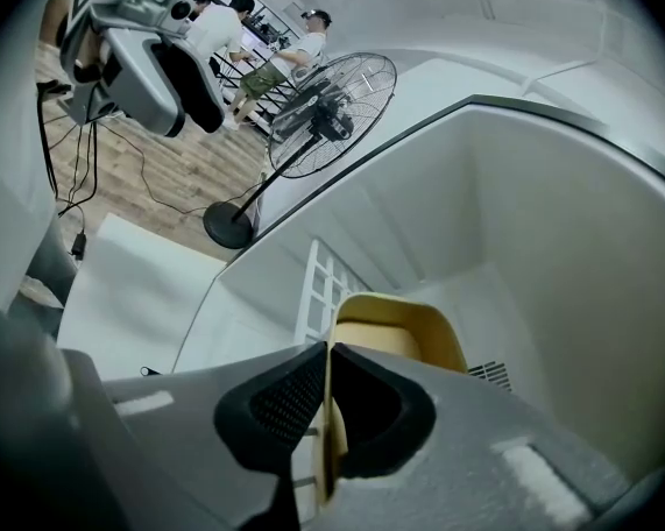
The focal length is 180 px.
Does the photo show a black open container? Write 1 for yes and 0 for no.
0
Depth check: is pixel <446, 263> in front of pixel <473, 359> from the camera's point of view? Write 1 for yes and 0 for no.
0
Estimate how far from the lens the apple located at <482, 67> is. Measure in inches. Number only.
Apple not visible.
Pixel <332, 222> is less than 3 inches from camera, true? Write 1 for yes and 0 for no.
0
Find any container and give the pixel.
<405, 333>
